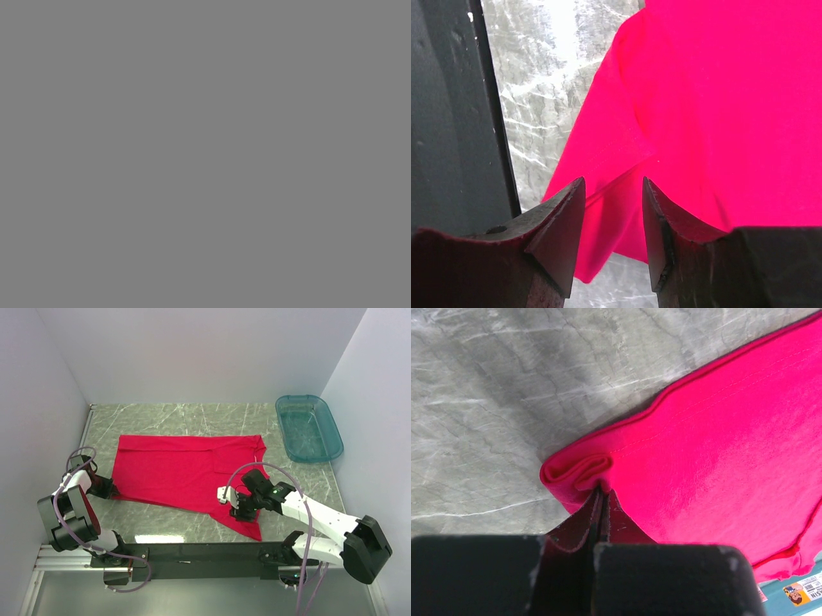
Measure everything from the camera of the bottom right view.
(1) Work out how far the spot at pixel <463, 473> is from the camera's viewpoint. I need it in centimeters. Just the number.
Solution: 12
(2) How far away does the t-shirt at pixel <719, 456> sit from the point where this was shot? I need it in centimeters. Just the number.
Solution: 17
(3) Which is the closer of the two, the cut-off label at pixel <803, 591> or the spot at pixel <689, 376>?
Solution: spot at pixel <689, 376>
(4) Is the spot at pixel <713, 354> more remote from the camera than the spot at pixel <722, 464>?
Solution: Nope
